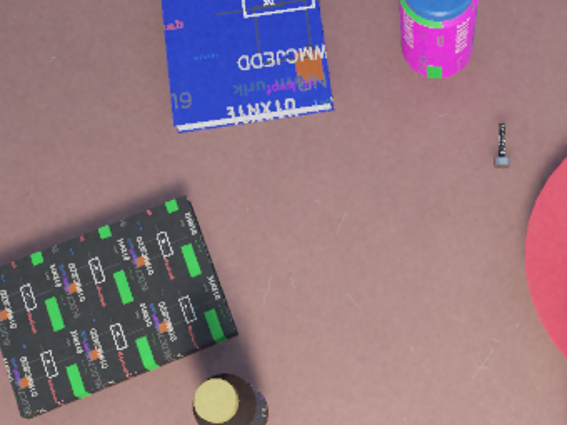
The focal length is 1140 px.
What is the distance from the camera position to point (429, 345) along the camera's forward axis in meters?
0.93

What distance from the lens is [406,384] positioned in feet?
3.05

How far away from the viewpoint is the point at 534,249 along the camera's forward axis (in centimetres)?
92.5

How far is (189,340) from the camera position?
0.94m

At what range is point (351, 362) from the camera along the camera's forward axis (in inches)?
36.96

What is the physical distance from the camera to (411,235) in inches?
37.76
